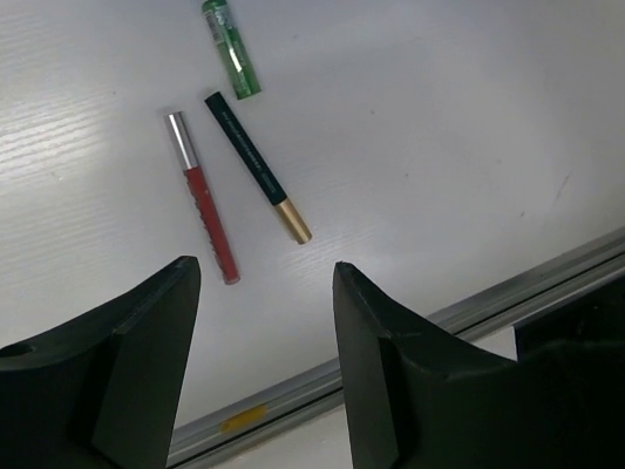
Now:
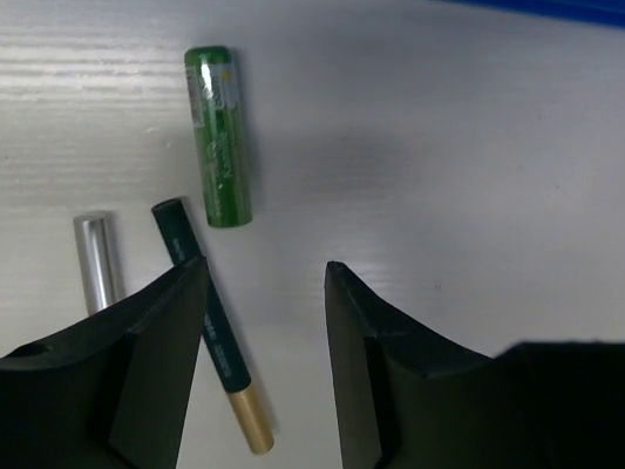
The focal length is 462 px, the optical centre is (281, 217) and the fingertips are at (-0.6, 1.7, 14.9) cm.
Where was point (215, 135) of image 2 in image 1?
[230, 44]
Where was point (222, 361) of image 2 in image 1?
[268, 183]
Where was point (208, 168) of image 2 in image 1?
[231, 63]
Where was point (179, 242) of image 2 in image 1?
[226, 113]
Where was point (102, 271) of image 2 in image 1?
[186, 142]
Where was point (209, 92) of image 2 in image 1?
[221, 21]
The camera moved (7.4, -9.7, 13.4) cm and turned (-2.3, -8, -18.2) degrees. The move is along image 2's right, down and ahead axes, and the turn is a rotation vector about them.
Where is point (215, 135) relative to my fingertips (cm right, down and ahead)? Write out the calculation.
Same point in image 1: (230, 44)
Lens distortion: small
With the camera's turn undone = (230, 44) rotated by (2.3, 8, 18.2) degrees = (354, 25)
Shift in x = 354 - 215 = 139 px
Pixels from centre = 354 - 281 = 73 px
Depth = (focal length * move right - pixels from centre * move ahead) / shift = (462 * 7.4 - 73 * 13.4) / 139 = (3418.8 - 978.2) / 139 = 2440.6 / 139 = 17.6 cm
Right of the camera = (x - centre x) * depth / focal length = (215 - 281) * 17.6 / 462 = -2.5 cm
Down from the camera = (y - centre y) * depth / focal length = (135 - 217) * 17.6 / 462 = -3.1 cm
Offset = (right, down, depth) - fingertips = (-2.5, -3.1, 17.6) - (-0.6, 1.7, 14.9) = (-1.9, -4.8, 2.7) cm
Between the fingers? no
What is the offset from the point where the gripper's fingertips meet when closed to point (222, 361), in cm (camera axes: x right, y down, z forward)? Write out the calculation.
Same point in image 1: (268, 183)
Lens distortion: small
With the camera's turn undone = (268, 183) rotated by (2.3, 8, 18.2) degrees = (346, 172)
Shift in y = 172 - 361 = -189 px
Pixels from centre = 172 - 217 = -45 px
Depth = (focal length * move down - pixels from centre * move ahead) / shift = (462 * (-9.7) - (-45) * 13.4) / (-189) = (-4481.4 - (-603)) / (-189) = -3878.4 / (-189) = 20.5 cm
Right of the camera = (x - centre x) * depth / focal length = (222 - 281) * 20.5 / 462 = -2.6 cm
Down from the camera = (y - centre y) * depth / focal length = (361 - 217) * 20.5 / 462 = 6.4 cm
Offset = (right, down, depth) - fingertips = (-2.6, 6.4, 20.5) - (-0.6, 1.7, 14.9) = (-2.0, 4.7, 5.6) cm
Between the fingers? no
